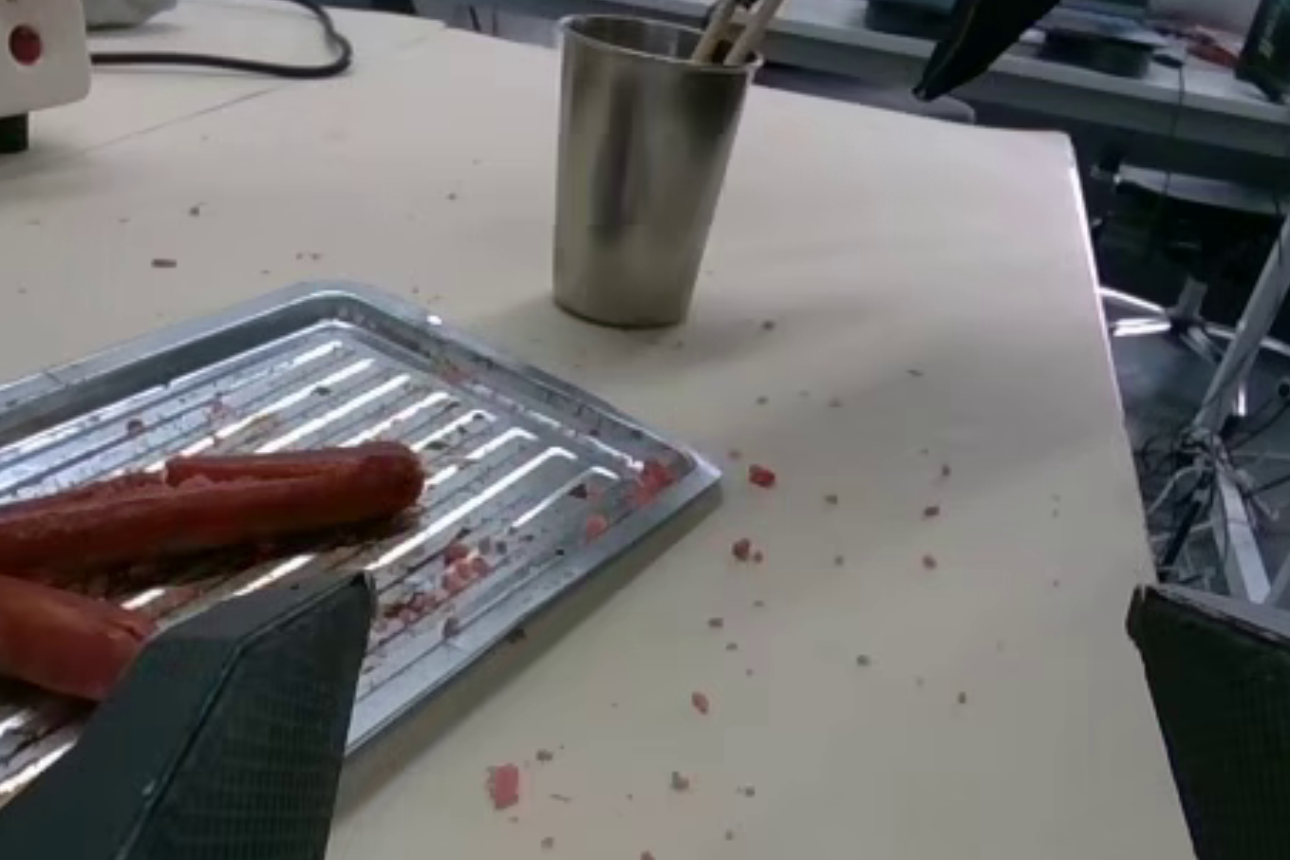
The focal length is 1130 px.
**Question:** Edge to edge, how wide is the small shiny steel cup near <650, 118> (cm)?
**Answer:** 5.4 centimeters

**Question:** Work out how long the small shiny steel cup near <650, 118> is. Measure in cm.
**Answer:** 10.0 centimeters

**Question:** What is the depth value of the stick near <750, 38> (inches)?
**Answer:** 13.4 inches

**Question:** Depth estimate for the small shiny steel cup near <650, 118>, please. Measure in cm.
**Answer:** 34.1 centimeters

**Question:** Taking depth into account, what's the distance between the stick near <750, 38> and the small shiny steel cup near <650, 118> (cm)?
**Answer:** 3.9 centimeters

